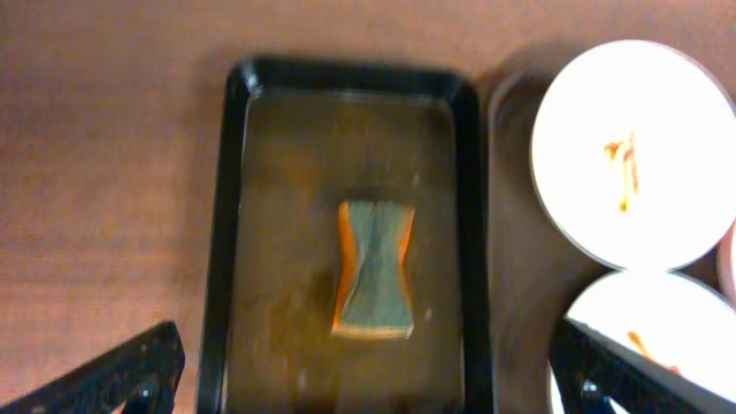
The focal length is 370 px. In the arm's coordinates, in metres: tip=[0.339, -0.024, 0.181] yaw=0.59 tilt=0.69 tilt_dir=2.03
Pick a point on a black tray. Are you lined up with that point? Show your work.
Black tray: pixel (265, 78)
Going straight down, the gripper lands at: (341, 310)
Gap right in the image ~ -0.065 m
Gap up in the image ~ 0.177 m
Image right, in the arm's axes = (cos(yaw), sin(yaw)) = (cos(0.59), sin(0.59)) = (0.831, 0.556)
Image up, in the arm's axes = (-sin(yaw), cos(yaw)) = (-0.556, 0.831)
Move = gap right * image right + gap up * image up = -0.065 * (0.831, 0.556) + 0.177 * (-0.556, 0.831) = (-0.152, 0.111) m
Target = tip + move = (0.339, -0.024) + (-0.152, 0.111) = (0.187, 0.087) m
Distance to move = sqrt((-0.152)**2 + 0.111**2) = 0.188 m
Lined up (within 0.02 m)? 0.188 >= 0.02, so no
